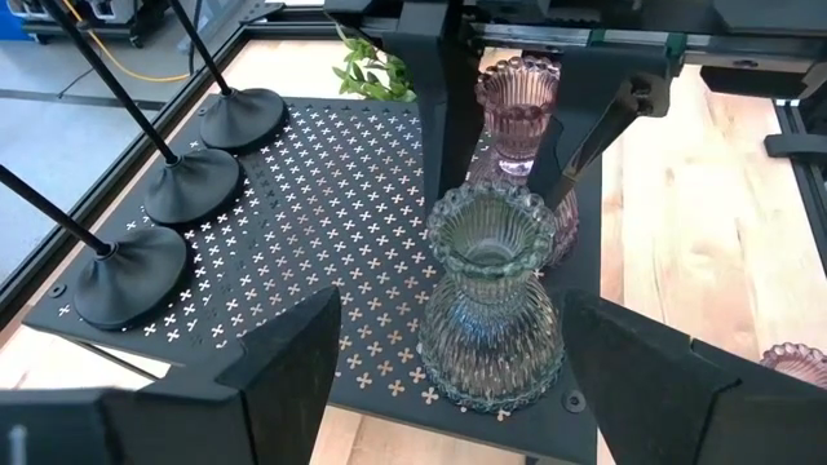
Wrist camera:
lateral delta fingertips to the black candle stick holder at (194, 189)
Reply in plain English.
Should be 15.9cm to the left.
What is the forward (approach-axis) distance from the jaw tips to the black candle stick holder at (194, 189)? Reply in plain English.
17.3cm or so.
